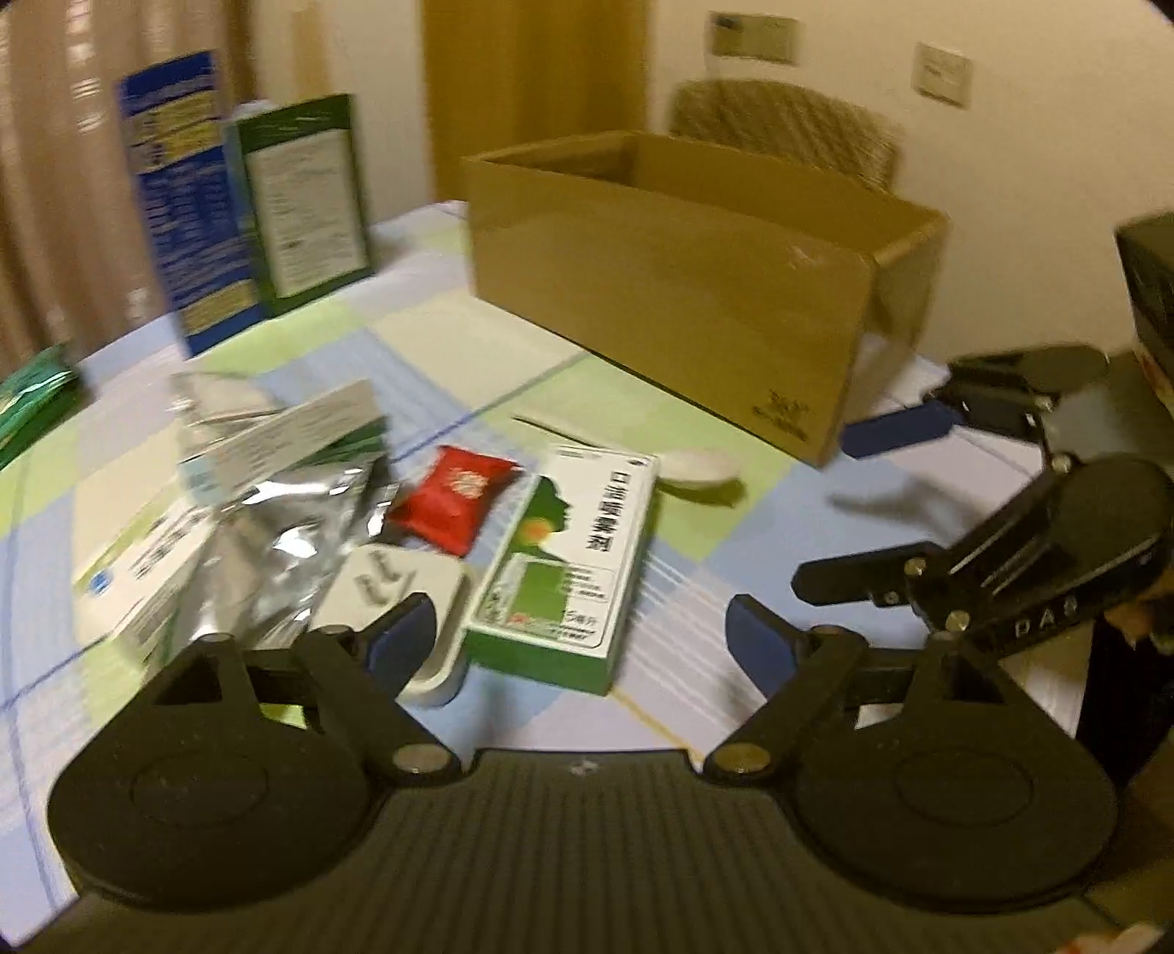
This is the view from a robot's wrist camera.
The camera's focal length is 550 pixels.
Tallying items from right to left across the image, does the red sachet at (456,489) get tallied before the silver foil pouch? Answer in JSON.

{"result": "yes"}

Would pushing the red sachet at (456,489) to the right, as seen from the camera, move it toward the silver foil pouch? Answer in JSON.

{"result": "no"}

